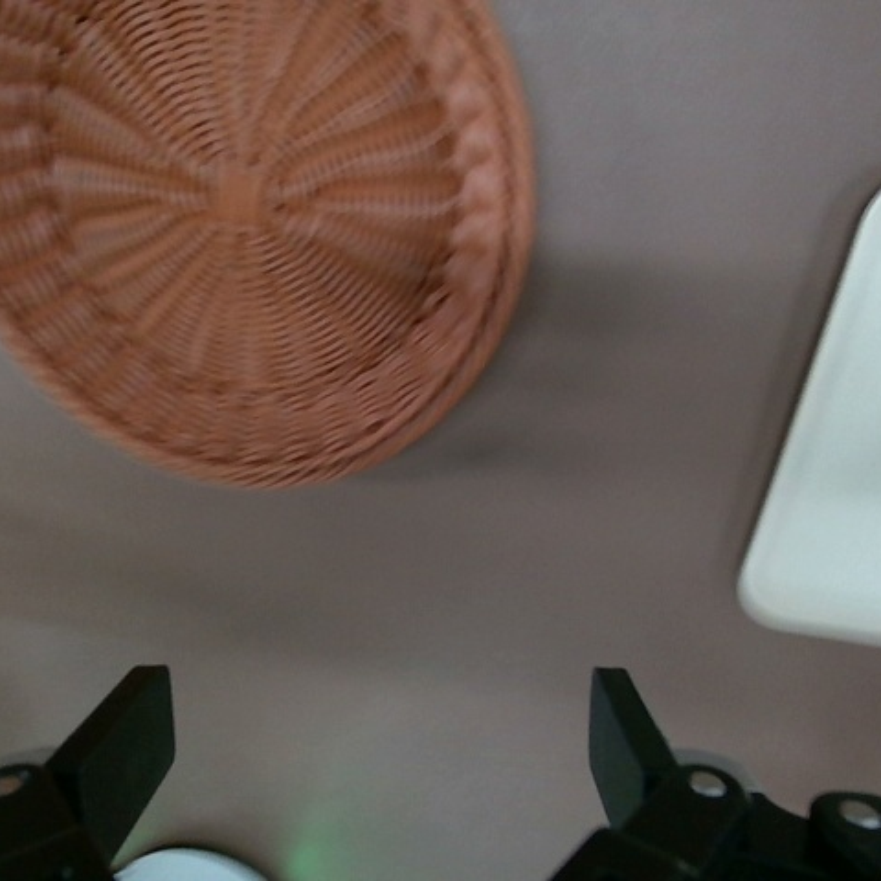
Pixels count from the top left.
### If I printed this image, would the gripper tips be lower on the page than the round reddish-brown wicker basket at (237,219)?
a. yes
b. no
a.

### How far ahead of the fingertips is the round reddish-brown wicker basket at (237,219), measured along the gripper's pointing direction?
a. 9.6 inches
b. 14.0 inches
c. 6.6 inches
a.

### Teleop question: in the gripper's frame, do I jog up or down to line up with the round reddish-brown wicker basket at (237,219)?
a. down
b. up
b.

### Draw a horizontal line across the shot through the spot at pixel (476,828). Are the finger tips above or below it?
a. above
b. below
a.

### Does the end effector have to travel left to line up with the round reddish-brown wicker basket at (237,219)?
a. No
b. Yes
b.

